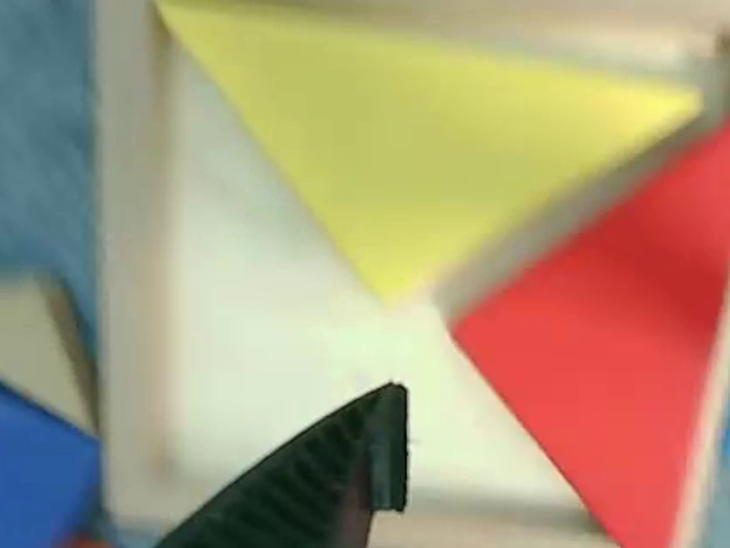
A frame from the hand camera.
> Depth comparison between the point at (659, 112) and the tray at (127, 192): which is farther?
tray at (127, 192)
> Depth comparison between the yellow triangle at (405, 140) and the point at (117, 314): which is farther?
point at (117, 314)
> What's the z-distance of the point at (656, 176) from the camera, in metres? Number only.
0.133
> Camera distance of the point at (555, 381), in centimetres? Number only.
14.5
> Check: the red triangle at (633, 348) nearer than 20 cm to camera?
yes
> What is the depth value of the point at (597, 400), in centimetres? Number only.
14.5
